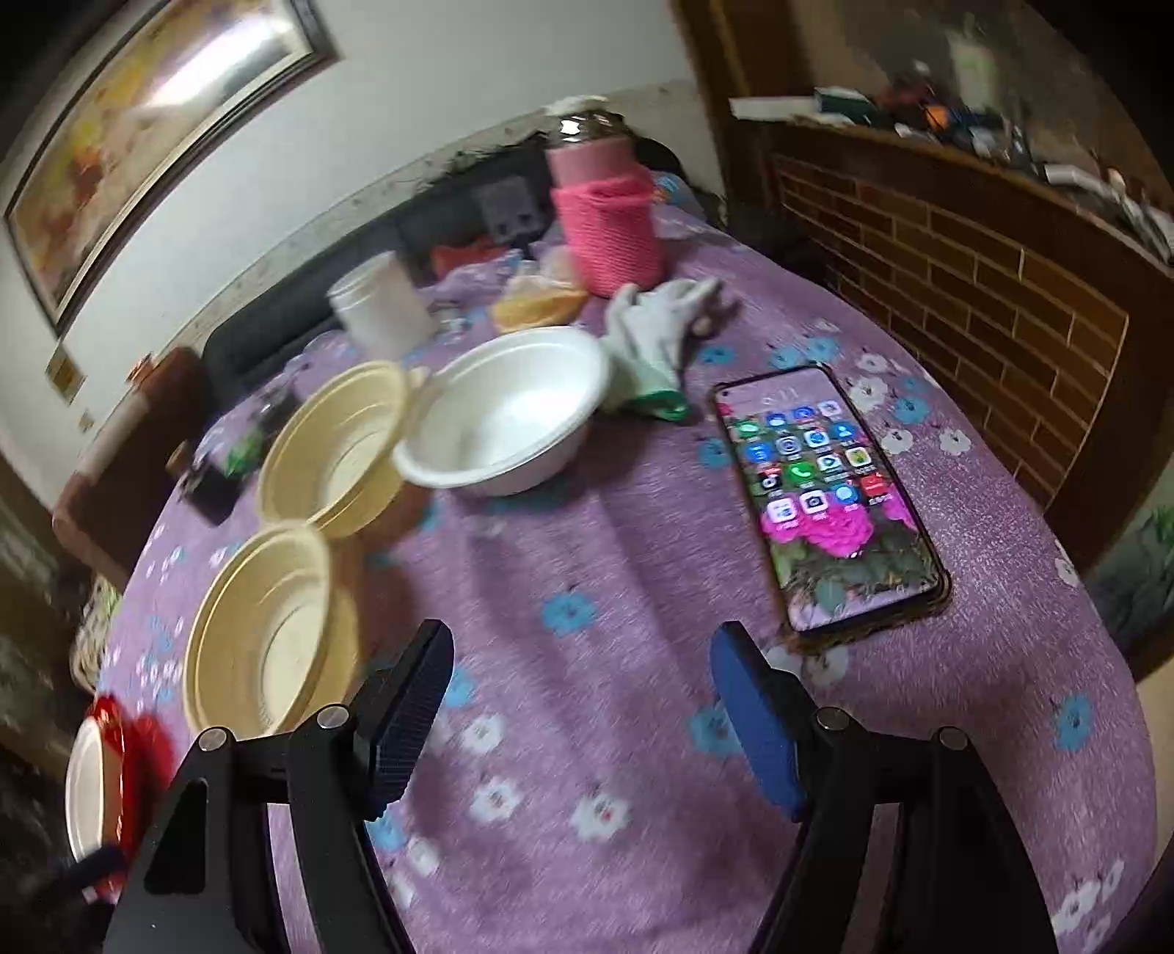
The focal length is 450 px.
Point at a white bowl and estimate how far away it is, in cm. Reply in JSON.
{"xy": [499, 419], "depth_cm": 28.7}
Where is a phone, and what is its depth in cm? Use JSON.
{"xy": [850, 548], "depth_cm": 16.3}
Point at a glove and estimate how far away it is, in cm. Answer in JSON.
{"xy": [650, 326], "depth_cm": 27.8}
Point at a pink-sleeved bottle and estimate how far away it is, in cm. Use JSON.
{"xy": [601, 194], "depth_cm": 29.4}
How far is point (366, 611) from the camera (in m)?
0.231
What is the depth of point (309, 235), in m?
1.219
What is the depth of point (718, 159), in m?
1.147
